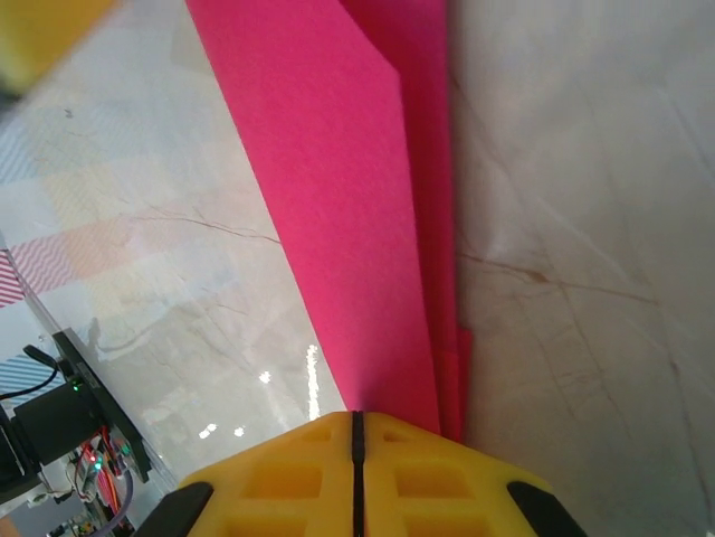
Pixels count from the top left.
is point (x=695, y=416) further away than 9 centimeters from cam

no

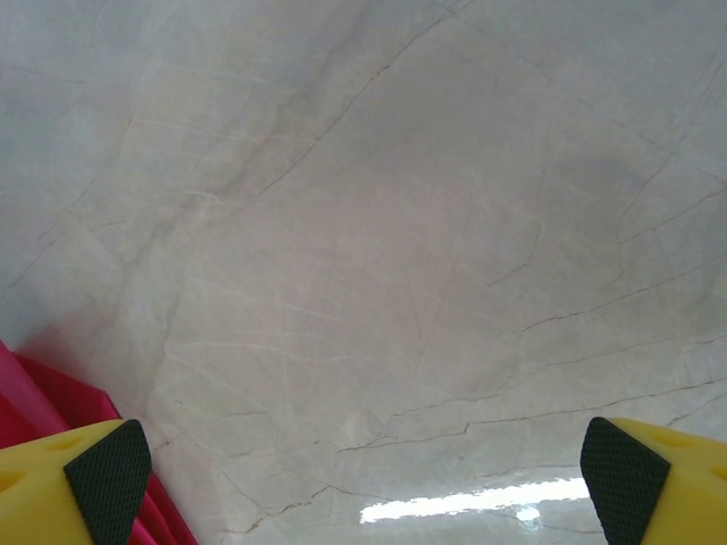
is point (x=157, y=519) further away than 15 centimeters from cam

yes

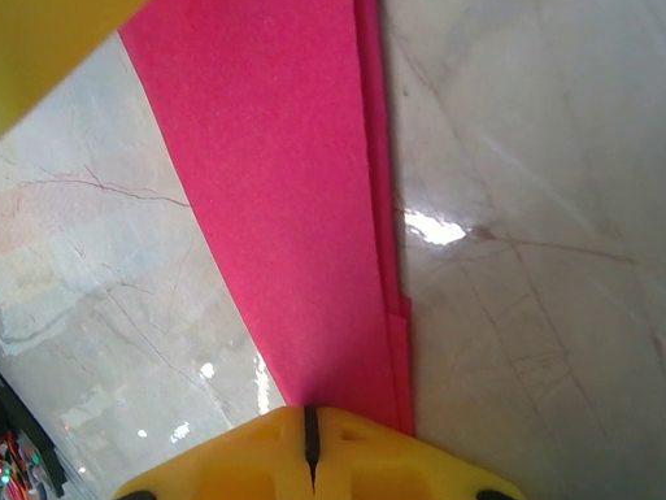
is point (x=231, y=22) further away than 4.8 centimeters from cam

yes

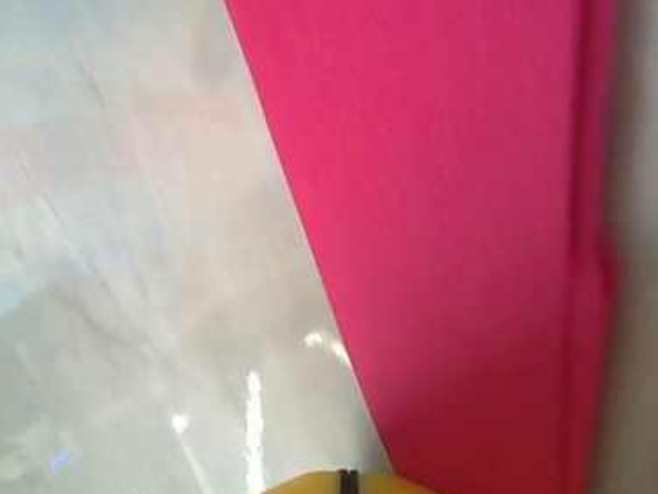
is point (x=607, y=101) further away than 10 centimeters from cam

no

